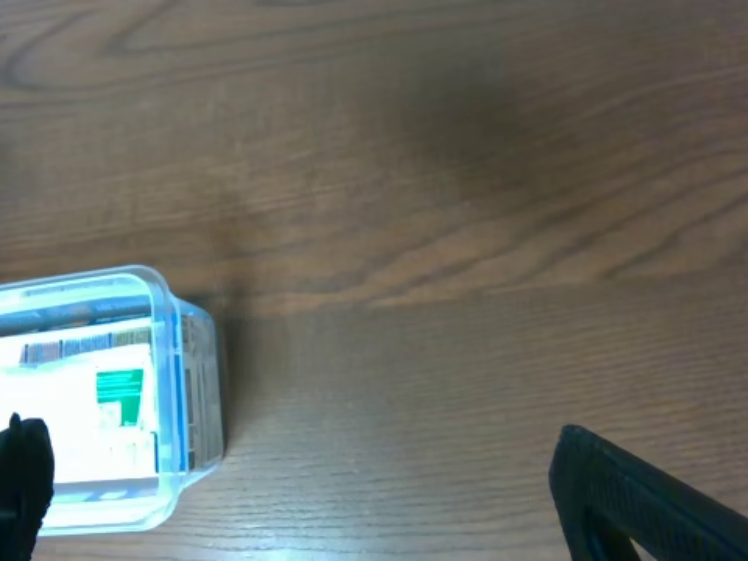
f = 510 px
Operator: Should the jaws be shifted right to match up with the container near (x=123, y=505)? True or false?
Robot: false
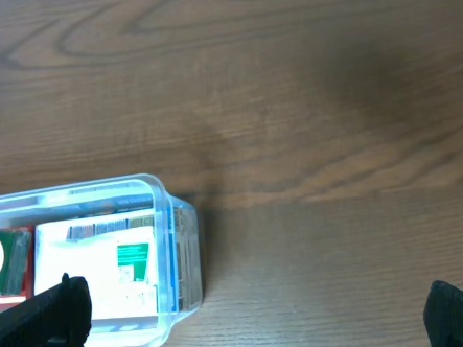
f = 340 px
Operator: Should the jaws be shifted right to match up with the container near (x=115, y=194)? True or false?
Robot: false
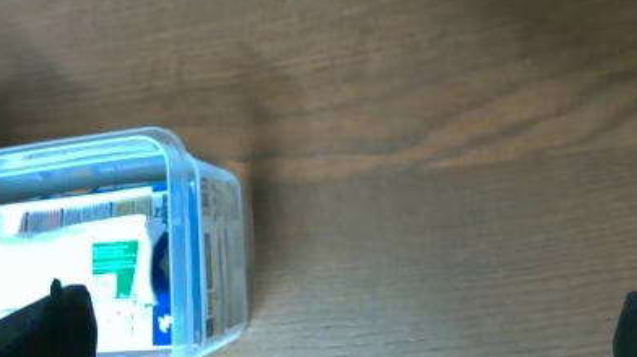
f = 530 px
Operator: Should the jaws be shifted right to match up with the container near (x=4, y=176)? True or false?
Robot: false
